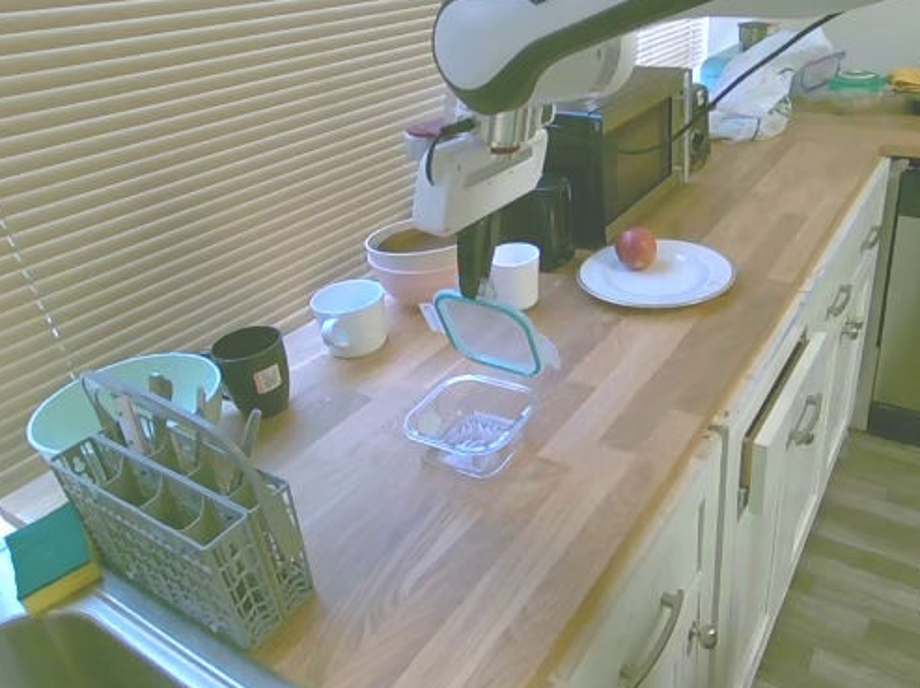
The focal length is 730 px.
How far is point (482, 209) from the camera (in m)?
0.706
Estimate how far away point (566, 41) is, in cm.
48.5
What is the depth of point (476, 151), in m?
0.663
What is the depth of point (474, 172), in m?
0.676
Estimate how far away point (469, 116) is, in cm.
65.9
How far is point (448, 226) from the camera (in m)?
0.657
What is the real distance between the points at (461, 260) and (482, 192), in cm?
9.0
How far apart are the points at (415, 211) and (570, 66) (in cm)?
19.4
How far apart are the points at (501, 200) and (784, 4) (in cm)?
35.7
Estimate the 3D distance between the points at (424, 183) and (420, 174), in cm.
0.9
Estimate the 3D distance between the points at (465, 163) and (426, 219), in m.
0.060
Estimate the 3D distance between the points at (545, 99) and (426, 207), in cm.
15.2
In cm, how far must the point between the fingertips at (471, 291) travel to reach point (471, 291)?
0.9
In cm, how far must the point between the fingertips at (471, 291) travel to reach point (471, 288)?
1.3
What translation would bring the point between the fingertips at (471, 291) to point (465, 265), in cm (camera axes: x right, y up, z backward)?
-0.3, 2.7, 2.5
